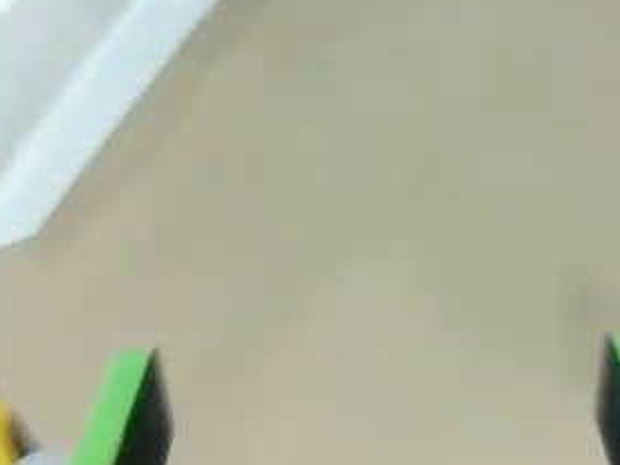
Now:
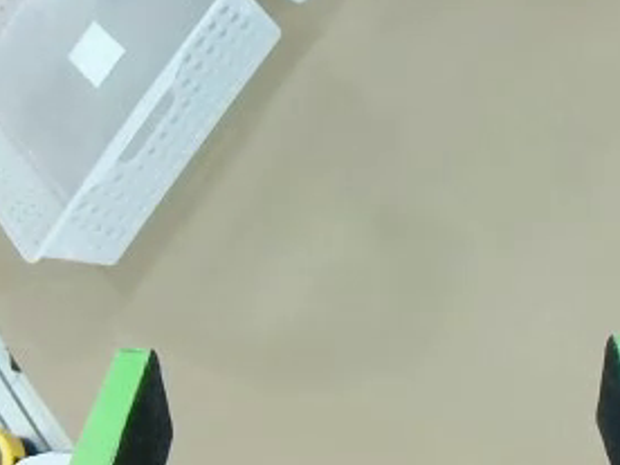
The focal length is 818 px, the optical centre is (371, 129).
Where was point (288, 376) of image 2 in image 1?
[227, 393]
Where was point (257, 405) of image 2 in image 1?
[194, 414]
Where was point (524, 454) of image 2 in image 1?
out of view
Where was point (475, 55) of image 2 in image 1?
[456, 79]
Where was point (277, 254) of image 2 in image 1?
[215, 265]
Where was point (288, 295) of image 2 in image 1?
[227, 311]
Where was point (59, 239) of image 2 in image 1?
out of view
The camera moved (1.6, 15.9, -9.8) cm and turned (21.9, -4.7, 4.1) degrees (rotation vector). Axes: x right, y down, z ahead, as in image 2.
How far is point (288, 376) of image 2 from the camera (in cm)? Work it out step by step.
Same point in image 1: (227, 393)
Lens distortion: too large to triangulate
Estimated depth ~ 44.3 cm
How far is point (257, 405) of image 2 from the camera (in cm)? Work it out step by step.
Same point in image 1: (194, 414)
Lens distortion: too large to triangulate
Estimated depth ~ 44.5 cm
